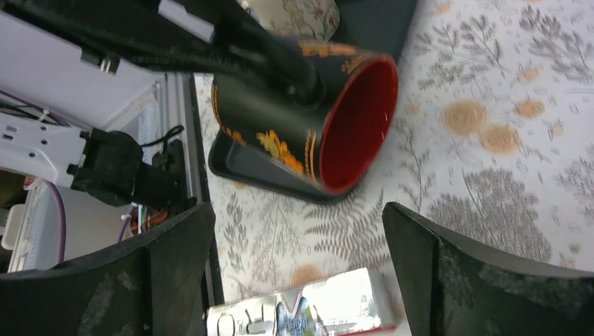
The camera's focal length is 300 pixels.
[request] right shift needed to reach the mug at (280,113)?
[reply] No
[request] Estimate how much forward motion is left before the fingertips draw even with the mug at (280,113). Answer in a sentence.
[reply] Moving straight along its axis, the tool tip reaches the level of the mug at (280,113) after 0.073 m.
